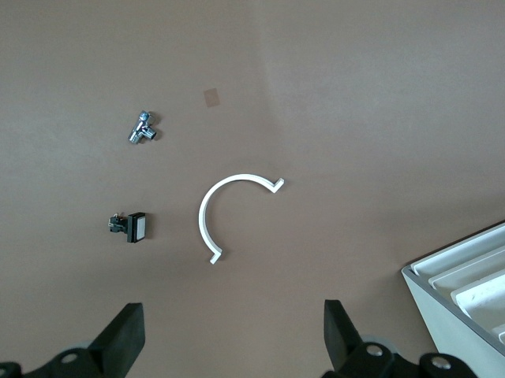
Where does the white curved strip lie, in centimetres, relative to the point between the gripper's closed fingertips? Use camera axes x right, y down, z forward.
[4.1, -7.2, 37.6]
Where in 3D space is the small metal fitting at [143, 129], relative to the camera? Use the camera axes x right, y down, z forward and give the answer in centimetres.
[-19.5, -11.0, 53.1]
